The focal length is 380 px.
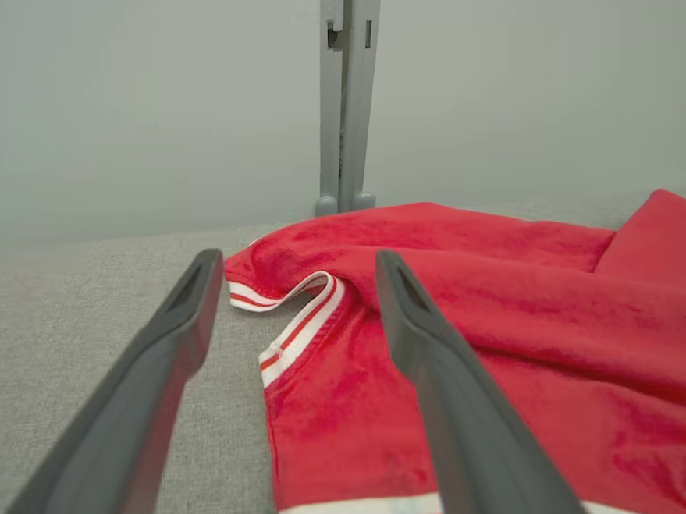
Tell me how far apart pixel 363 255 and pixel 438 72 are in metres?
0.467

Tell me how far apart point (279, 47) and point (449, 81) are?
26.5cm

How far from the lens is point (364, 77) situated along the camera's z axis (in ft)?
1.805

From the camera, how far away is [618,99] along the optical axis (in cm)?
68.6

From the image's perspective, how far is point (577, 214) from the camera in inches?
14.80

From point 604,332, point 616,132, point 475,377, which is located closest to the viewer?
point 475,377

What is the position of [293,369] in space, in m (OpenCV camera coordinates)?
(-0.026, 0.060, 0.203)

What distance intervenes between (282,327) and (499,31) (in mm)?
564

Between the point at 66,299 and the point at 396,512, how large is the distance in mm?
249

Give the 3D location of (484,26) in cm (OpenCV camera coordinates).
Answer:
(20.5, -33.4, 55.5)

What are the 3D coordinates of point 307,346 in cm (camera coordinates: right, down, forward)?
(-1.9, 4.9, 21.2)

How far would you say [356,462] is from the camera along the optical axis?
17.0 centimetres

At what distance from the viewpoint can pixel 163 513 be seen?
0.153 meters

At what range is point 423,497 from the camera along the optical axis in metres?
0.162

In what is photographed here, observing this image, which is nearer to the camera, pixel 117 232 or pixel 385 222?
pixel 385 222

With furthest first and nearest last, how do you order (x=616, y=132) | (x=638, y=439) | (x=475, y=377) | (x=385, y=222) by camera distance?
(x=616, y=132), (x=385, y=222), (x=638, y=439), (x=475, y=377)

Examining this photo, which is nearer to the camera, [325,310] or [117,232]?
[325,310]

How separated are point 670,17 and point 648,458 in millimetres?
750

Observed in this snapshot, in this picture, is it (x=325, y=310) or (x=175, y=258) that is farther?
(x=175, y=258)

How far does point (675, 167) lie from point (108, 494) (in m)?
1.058

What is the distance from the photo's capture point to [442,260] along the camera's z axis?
23.2 cm

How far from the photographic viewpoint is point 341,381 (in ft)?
0.662

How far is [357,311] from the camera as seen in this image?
9.11 inches
